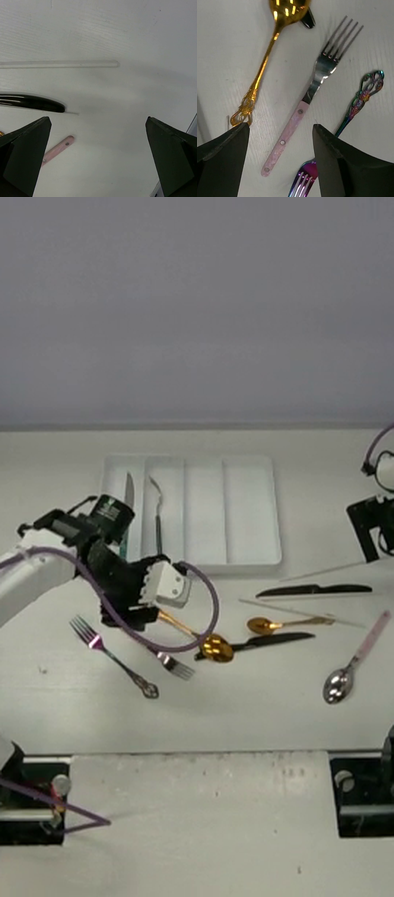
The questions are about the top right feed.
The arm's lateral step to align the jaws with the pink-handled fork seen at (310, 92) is three centimetres to the right.
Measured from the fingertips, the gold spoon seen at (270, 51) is ten centimetres away.
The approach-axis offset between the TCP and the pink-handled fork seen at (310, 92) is seven centimetres.
